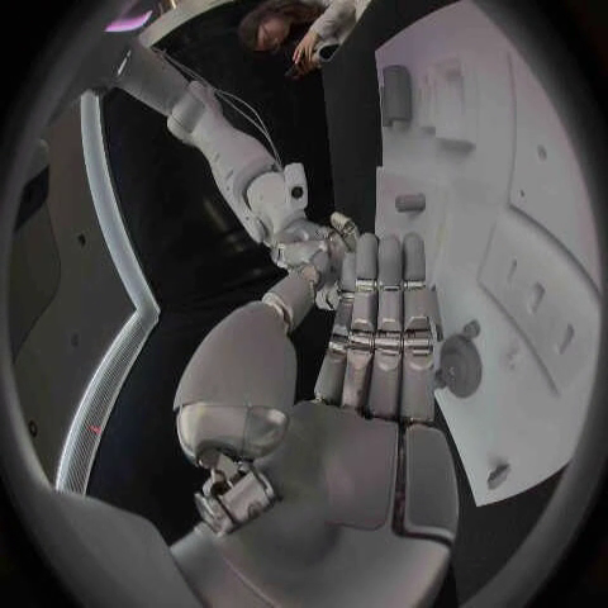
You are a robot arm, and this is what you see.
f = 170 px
Operator: Give me the range from the camera to the spot at (179, 290). Answer in a sentence.
Robot: That's 129.2 cm.
Operator: What's the camera depth reading for the spot at (422, 138)? Tell me briefly.
Robot: Roughly 9.7 cm from the viewpoint.
Operator: What depth does the camera see the spot at (409, 170) at? Answer in a sentence.
Robot: I'd estimate 12.4 cm.
Operator: Is the spot at (169, 224) in excess of 70 cm from the lens? Answer yes or no.
Robot: Yes.
Operator: What depth would a depth sensor at the camera report for the spot at (160, 379)? Answer in a sentence.
Robot: The camera is 85.8 cm from the spot at (160, 379).
Operator: Which one is more in the foreground, the spot at (438, 351) or the spot at (307, 370)? Answer in a sentence.
Robot: It looks like the spot at (438, 351) is nearer.
